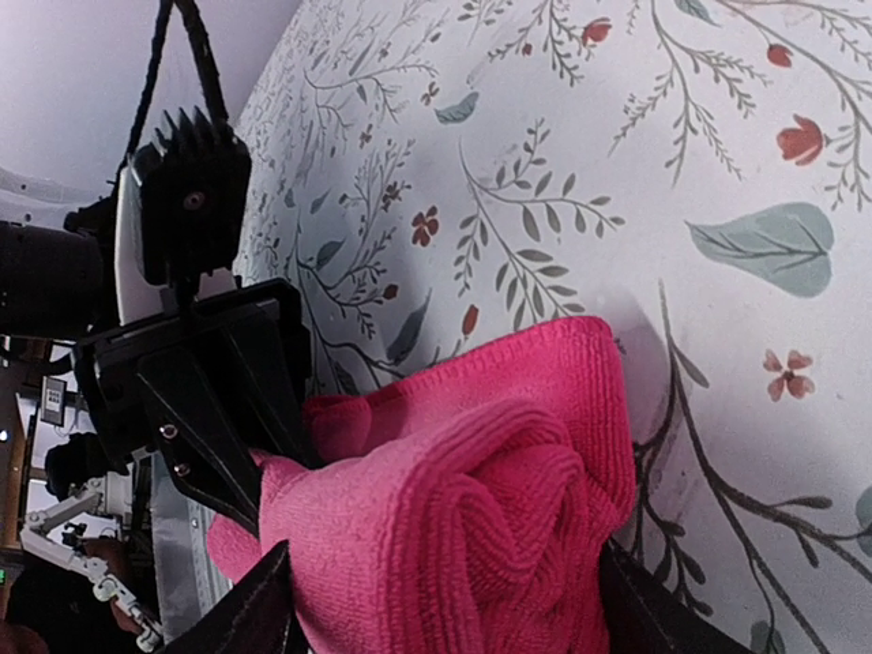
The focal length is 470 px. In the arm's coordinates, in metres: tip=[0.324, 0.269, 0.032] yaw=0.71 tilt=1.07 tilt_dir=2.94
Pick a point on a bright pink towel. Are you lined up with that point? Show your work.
Bright pink towel: pixel (477, 487)
Spot straight below the gripper: (523, 545)
Gap right in the picture ≈ 0.026 m (measured parallel to the ground, though from here the point appears left of the landing spot)
Gap up in the picture ≈ 0.018 m
Picture right, in the arm's axes = (cos(yaw), sin(yaw)) = (cos(0.71), sin(0.71)) = (0.758, 0.652)
Picture up, in the arm's axes = (-sin(yaw), cos(yaw)) = (-0.652, 0.758)
Move = gap right × picture right + gap up × picture up = 0.026 × (0.758, 0.652) + 0.018 × (-0.652, 0.758) = (0.008, 0.031) m
Goal = tip + move = (0.324, 0.269) + (0.008, 0.031) = (0.332, 0.300) m
Distance to move = √(0.008² + 0.031²) = 0.032 m
Lined up (within 0.02 m)? 0.032 ≥ 0.02, so no
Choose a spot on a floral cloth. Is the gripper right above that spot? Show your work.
Floral cloth: pixel (483, 169)
Spot straight below the gripper: (523, 545)
Gap right in the picture ≈ -0.006 m
Gap up in the picture ≈ 0.119 m
Picture right, in the arm's axes = (cos(yaw), sin(yaw)) = (cos(0.71), sin(0.71)) = (0.758, 0.652)
Picture up, in the arm's axes = (-sin(yaw), cos(yaw)) = (-0.652, 0.758)
Move = gap right × picture right + gap up × picture up = -0.006 × (0.758, 0.652) + 0.119 × (-0.652, 0.758) = (-0.082, 0.086) m
Goal = tip + move = (0.324, 0.269) + (-0.082, 0.086) = (0.242, 0.355) m
Distance to move = √((-0.082)² + 0.086²) = 0.119 m
Lined up (within 0.02 m)? 0.119 ≥ 0.02, so no
